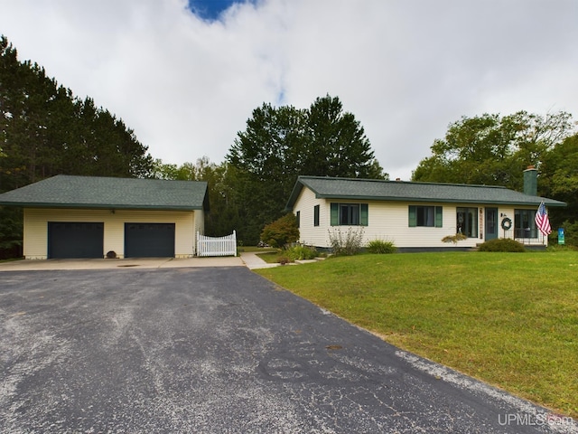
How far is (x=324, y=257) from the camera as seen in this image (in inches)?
592

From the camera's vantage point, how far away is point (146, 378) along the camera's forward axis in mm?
3014

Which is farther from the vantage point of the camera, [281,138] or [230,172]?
[230,172]

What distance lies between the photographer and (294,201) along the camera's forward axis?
22.7 metres

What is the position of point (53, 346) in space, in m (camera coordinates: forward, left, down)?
(3.89, 3.06, 1.68)

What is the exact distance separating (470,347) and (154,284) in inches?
315

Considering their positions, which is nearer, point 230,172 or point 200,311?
point 200,311

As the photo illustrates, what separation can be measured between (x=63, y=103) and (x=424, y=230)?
2852 cm

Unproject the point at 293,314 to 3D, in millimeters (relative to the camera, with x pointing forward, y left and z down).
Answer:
(5512, -91, 1788)

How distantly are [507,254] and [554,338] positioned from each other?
908 centimetres

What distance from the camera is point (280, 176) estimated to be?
30359 mm

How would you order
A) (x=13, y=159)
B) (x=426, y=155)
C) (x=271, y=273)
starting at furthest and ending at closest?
(x=426, y=155) > (x=13, y=159) > (x=271, y=273)

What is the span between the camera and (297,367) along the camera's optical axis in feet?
10.7

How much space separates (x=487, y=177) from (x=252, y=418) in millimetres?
34995

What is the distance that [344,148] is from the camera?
30.4 m

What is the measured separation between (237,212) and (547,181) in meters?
28.1

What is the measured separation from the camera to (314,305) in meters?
6.20

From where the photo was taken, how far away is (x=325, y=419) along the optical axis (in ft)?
7.59

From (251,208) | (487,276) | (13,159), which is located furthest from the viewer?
(251,208)

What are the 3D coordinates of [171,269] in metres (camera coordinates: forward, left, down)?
(12.12, 4.78, 2.14)

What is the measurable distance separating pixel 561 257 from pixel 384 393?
11.1m

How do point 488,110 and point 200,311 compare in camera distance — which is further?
point 488,110

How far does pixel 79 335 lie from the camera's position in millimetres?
4316
